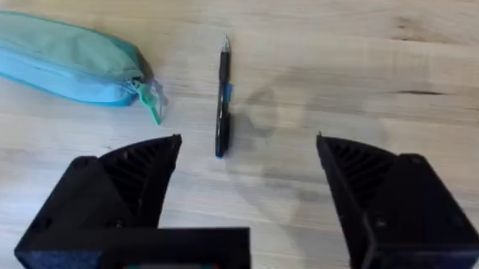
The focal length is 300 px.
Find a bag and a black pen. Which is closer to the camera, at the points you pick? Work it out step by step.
Bag: pixel (53, 56), depth ≈ 29.5 cm
Black pen: pixel (222, 108), depth ≈ 36.9 cm
Comparison: 29.5 < 36.9
Closer to the camera: bag
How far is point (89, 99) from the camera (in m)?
0.340
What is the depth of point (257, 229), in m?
0.381
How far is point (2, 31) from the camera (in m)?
0.300
